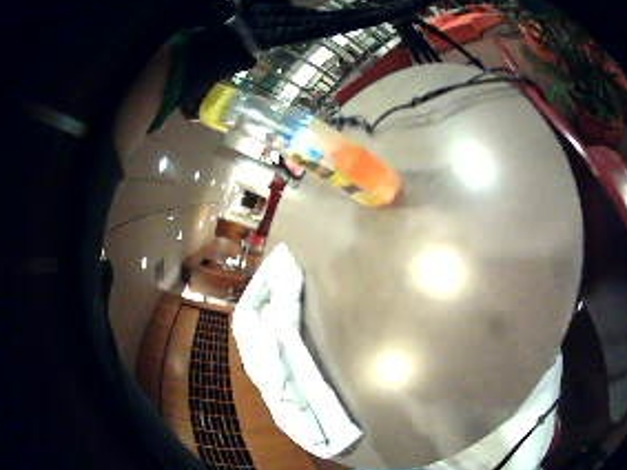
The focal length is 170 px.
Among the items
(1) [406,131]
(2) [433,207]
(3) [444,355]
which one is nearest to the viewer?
(3) [444,355]

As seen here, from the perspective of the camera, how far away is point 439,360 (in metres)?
0.07

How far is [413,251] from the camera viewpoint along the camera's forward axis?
0.12 m

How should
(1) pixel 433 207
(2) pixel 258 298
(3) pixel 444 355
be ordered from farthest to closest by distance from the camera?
1. (2) pixel 258 298
2. (1) pixel 433 207
3. (3) pixel 444 355

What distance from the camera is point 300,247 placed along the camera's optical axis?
0.35 m

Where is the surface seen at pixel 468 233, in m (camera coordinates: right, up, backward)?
(0.104, 0.002, -0.083)

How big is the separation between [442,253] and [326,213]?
0.21 meters

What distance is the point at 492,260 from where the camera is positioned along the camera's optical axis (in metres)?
0.06

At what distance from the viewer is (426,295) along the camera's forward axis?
100mm

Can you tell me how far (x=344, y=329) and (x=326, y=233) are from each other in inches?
5.73

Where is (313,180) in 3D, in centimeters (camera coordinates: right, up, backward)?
(-0.3, 13.4, -40.7)

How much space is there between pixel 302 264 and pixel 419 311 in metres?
0.24

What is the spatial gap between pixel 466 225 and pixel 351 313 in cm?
14.2

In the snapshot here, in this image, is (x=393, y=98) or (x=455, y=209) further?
(x=393, y=98)

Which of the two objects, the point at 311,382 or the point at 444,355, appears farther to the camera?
the point at 311,382

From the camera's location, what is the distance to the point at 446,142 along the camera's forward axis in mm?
112

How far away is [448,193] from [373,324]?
0.439 feet

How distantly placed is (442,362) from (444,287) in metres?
0.06

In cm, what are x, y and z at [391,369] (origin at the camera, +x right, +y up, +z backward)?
(5.9, -11.3, -10.3)

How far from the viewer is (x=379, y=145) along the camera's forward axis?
0.663 ft

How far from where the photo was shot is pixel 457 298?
78mm

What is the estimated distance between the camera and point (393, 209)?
0.16 m

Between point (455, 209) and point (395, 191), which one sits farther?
point (395, 191)
